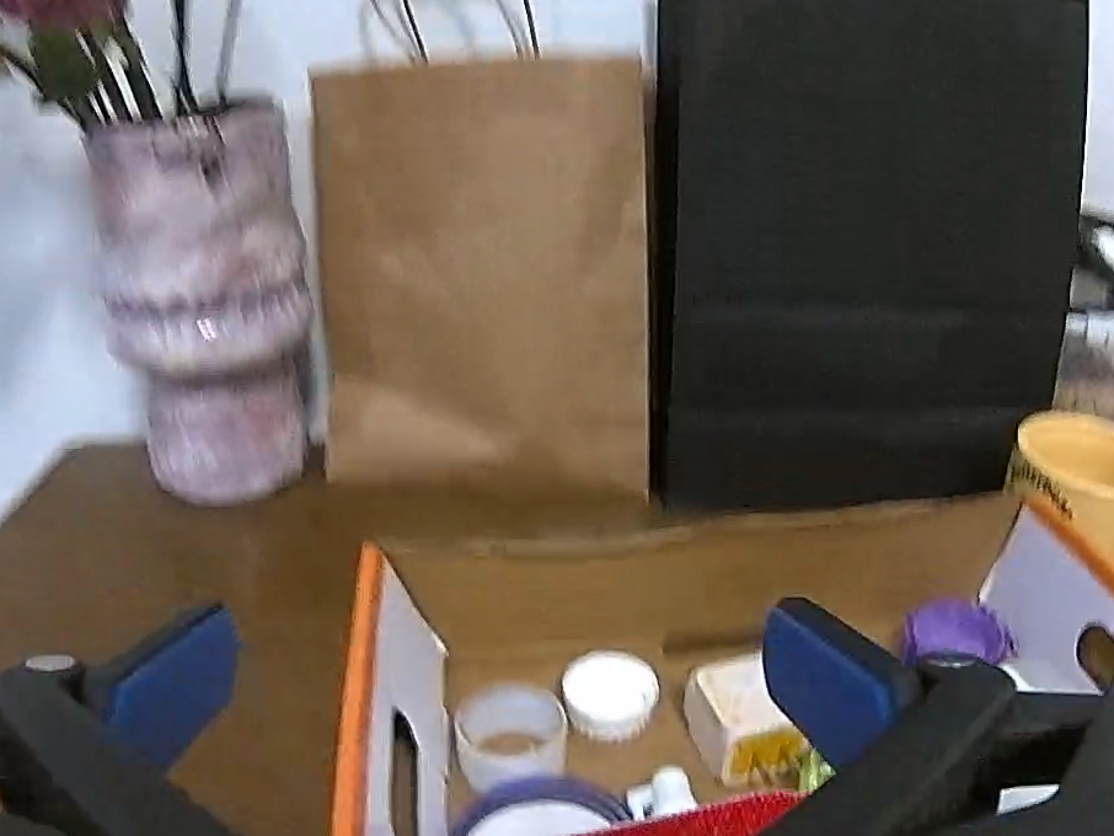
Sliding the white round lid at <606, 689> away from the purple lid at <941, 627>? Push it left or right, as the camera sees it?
Left

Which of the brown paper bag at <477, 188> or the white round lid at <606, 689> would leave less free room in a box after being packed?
The brown paper bag

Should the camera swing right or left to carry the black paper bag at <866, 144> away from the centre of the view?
Left

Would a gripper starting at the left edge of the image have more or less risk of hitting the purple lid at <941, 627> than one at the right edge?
Less

